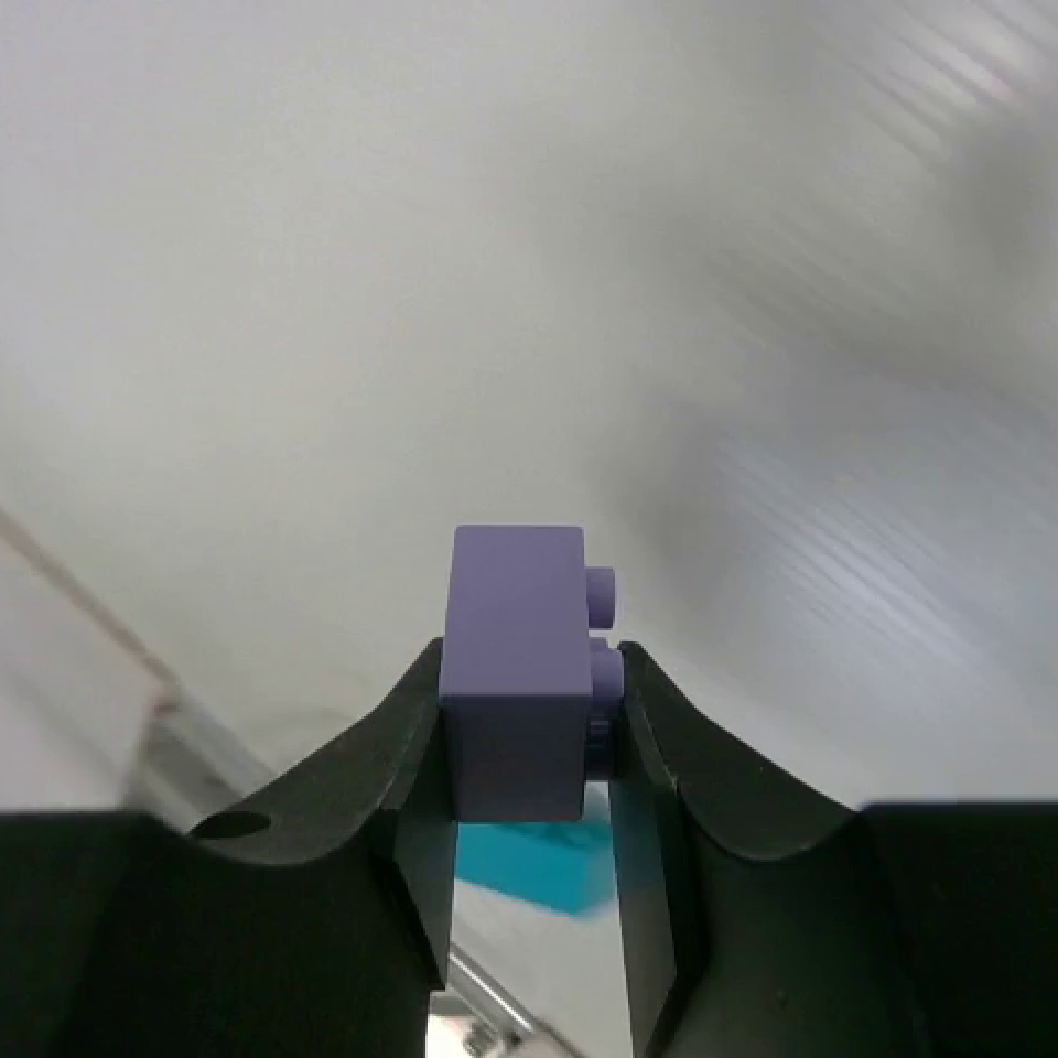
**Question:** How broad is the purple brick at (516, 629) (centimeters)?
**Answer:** 2.4 cm

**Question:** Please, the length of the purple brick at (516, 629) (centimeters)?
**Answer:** 4.3 cm

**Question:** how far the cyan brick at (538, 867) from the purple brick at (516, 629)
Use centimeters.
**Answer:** 16.9 cm

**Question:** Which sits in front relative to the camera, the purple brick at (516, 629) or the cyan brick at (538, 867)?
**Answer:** the purple brick

